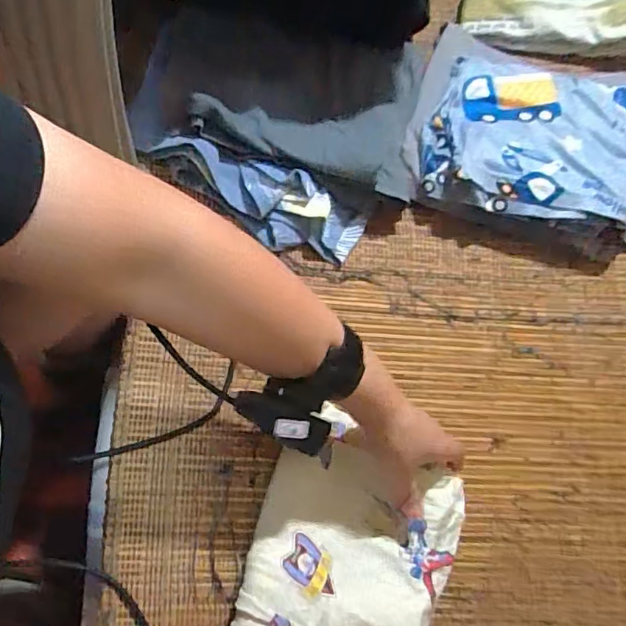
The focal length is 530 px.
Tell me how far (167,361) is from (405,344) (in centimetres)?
23.8

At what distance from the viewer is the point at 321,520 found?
0.455 meters

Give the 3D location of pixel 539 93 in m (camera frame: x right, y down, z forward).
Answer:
(0.222, -0.215, 0.596)

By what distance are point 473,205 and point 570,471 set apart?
28.0 cm

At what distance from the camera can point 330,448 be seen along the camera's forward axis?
1.571 feet

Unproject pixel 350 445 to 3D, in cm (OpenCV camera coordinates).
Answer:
(3.3, 12.5, 49.2)

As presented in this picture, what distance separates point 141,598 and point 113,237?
30.2 cm

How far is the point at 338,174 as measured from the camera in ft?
1.721

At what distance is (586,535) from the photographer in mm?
522

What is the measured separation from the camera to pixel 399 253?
0.573 meters

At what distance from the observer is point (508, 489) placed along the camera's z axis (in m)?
0.526

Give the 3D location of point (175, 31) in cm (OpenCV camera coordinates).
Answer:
(-14.8, -29.3, 57.6)

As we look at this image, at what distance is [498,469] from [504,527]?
0.054 meters

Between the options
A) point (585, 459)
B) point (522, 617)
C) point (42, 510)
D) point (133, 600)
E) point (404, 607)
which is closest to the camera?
point (133, 600)

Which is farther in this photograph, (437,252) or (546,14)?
(546,14)

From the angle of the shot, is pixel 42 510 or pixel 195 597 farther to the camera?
pixel 42 510

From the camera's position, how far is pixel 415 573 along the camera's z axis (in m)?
0.451

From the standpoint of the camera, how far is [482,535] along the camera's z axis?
0.505m

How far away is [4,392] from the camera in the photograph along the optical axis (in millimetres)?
262

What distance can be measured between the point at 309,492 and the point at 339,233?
9.94 inches

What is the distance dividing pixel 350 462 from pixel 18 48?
400 mm

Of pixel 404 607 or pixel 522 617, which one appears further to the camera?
pixel 522 617

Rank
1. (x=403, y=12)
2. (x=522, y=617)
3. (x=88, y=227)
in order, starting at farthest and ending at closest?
1. (x=403, y=12)
2. (x=522, y=617)
3. (x=88, y=227)
